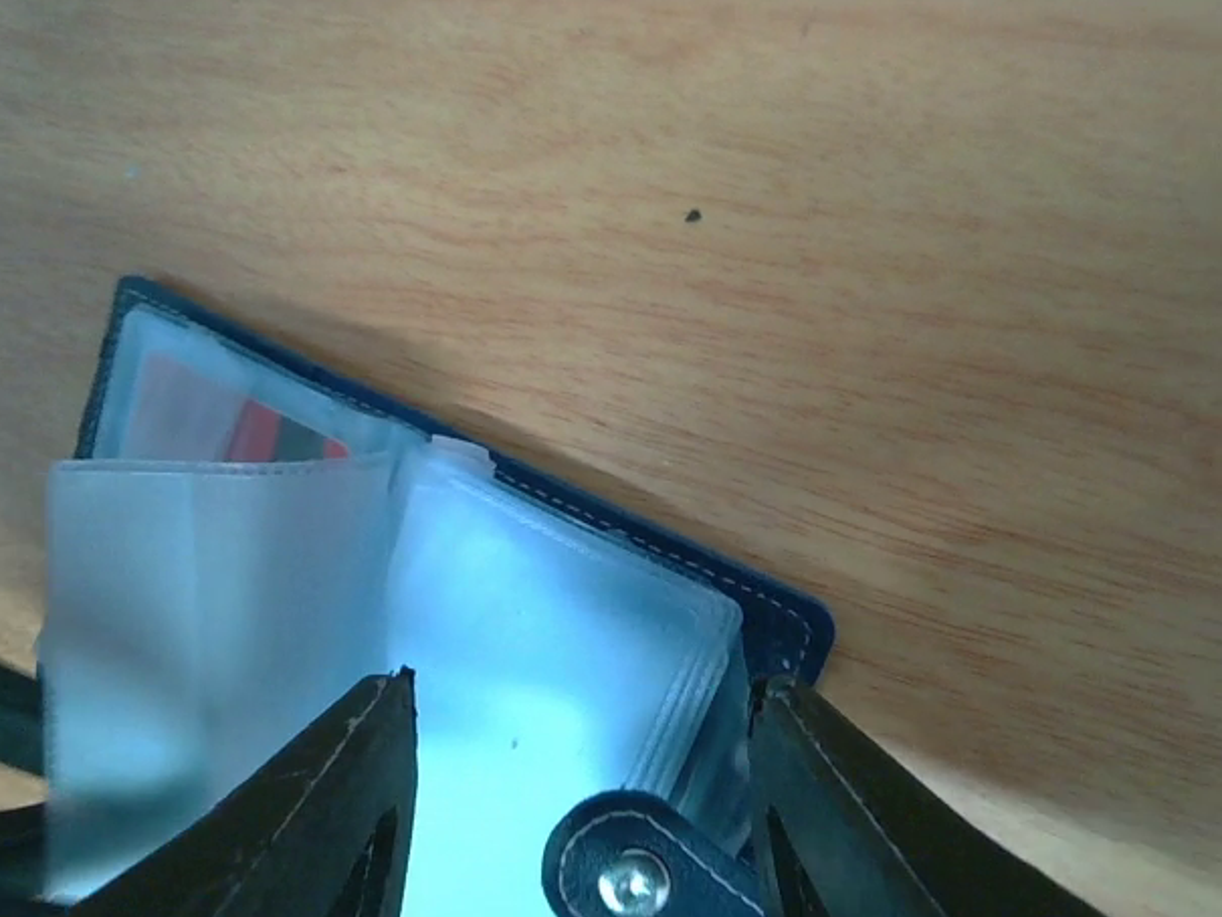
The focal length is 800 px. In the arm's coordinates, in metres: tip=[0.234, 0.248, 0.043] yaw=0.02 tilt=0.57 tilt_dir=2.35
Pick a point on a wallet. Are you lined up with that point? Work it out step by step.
Wallet: pixel (273, 534)
Where the gripper would land: (652, 654)
Gap right in the picture: about -0.054 m
Gap up in the picture: about 0.017 m
Picture right, in the arm's axes = (cos(yaw), sin(yaw)) = (cos(0.02), sin(0.02)) = (1.000, 0.020)
Picture up, in the arm's axes = (-sin(yaw), cos(yaw)) = (-0.020, 1.000)
Move = gap right * picture right + gap up * picture up = -0.054 * (1.000, 0.020) + 0.017 * (-0.020, 1.000) = (-0.054, 0.016) m
Goal = tip + move = (0.234, 0.248) + (-0.054, 0.016) = (0.180, 0.264) m
Length of the move = sqrt((-0.054)^2 + 0.016^2) = 0.056 m
Lined up (within 0.02 m)? 0.056 >= 0.02, so no
